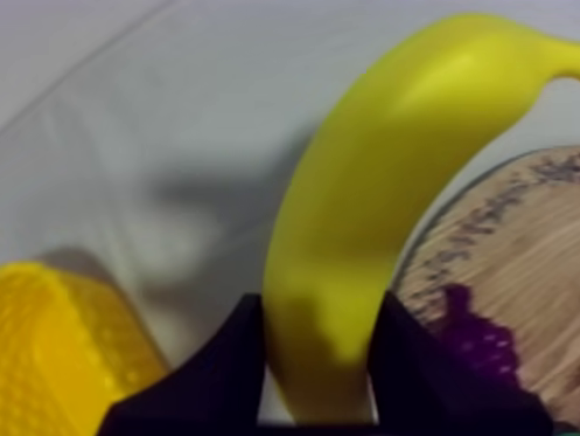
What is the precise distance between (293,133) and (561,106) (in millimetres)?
217

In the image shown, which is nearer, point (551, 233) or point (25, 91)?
point (551, 233)

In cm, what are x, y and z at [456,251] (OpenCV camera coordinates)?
(11.6, 2.4, 30.1)

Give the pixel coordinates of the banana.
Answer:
(385, 198)

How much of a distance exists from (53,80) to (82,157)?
0.322 ft

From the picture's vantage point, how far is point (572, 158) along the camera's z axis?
0.29m

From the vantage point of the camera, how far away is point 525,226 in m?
0.29

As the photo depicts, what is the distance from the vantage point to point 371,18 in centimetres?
34.0

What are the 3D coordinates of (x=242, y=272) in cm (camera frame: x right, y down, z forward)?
(-3.7, 4.2, 34.2)

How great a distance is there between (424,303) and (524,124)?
0.517 feet

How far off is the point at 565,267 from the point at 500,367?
95 mm

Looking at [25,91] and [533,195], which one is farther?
[25,91]

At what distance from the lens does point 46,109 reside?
39.5cm

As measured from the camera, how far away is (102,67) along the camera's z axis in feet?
1.27

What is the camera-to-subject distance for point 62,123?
38.9cm

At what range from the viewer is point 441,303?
298 mm

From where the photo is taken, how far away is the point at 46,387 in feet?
1.19

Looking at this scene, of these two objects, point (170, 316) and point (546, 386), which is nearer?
point (546, 386)
